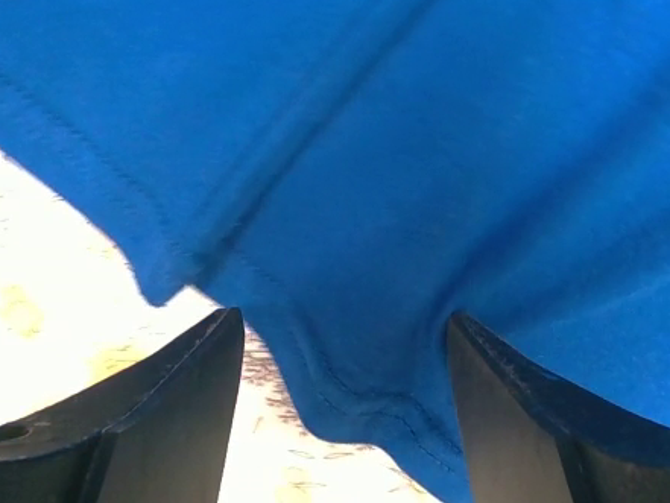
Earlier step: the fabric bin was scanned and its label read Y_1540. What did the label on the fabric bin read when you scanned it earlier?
The label on the fabric bin read Y_1540.

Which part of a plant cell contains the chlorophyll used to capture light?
Chlorophyll is found in the chloroplasts of a plant cell.

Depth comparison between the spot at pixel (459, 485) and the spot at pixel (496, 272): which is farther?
spot at pixel (459, 485)

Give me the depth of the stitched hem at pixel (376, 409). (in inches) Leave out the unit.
6.6

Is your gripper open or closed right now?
It is open.

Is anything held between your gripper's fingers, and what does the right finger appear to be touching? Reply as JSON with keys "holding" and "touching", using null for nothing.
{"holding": null, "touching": "blue fabric"}

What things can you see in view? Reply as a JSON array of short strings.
["blue cloth", "pale mottled surface", "two dark gripper fingers"]

